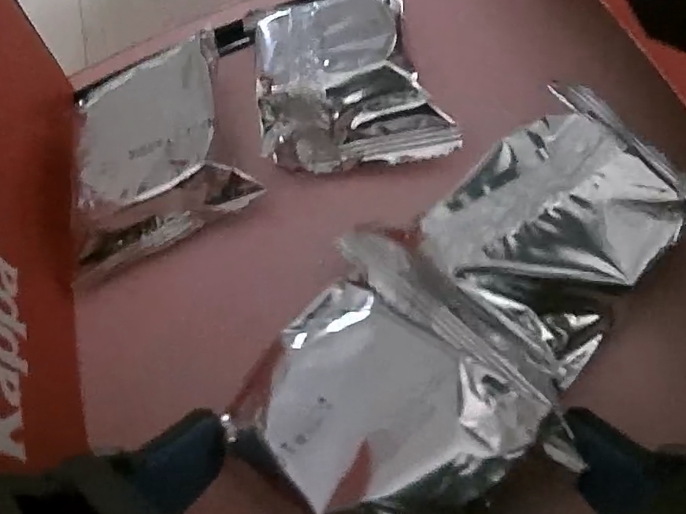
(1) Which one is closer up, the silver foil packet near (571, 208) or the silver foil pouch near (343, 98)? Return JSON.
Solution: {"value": "silver foil packet"}
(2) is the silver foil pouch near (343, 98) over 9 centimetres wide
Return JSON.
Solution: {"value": false}
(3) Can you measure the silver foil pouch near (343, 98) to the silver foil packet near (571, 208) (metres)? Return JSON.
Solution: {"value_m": 0.082}
